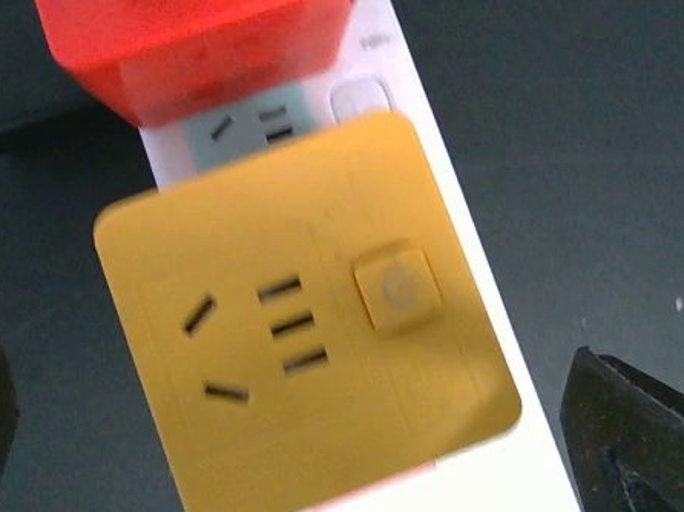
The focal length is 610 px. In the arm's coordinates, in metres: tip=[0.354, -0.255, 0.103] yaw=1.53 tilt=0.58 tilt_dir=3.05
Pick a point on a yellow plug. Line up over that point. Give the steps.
Yellow plug: pixel (310, 319)
Where the gripper would land: (289, 379)
Gap right in the picture ≈ 0.004 m
Gap up in the picture ≈ 0.010 m
Picture right, in the arm's axes = (cos(yaw), sin(yaw)) = (cos(1.53), sin(1.53)) = (0.041, 0.999)
Picture up, in the arm's axes = (-sin(yaw), cos(yaw)) = (-0.999, 0.041)
Move = gap right × picture right + gap up × picture up = 0.004 × (0.041, 0.999) + 0.010 × (-0.999, 0.041) = (-0.010, 0.004) m
New position = tip + move = (0.354, -0.255) + (-0.010, 0.004) = (0.344, -0.251) m
Distance to move = √((-0.010)² + 0.004²) = 0.011 m
Lined up to begin with (within 0.02 m)? 0.011 < 0.02, so yes
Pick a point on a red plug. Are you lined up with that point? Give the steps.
Red plug: pixel (207, 3)
Where the gripper would land: (289, 379)
Gap right in the picture ≈ -0.015 m
Gap up in the picture ≈ 0.064 m
Picture right, in the arm's axes = (cos(yaw), sin(yaw)) = (cos(1.53), sin(1.53)) = (0.041, 0.999)
Picture up, in the arm's axes = (-sin(yaw), cos(yaw)) = (-0.999, 0.041)
Move = gap right × picture right + gap up × picture up = -0.015 × (0.041, 0.999) + 0.064 × (-0.999, 0.041) = (-0.065, -0.012) m
New position = tip + move = (0.354, -0.255) + (-0.065, -0.012) = (0.289, -0.267) m
Distance to move = √((-0.065)² + (-0.012)²) = 0.066 m
Lined up (within 0.02 m)? 0.066 ≥ 0.02, so no
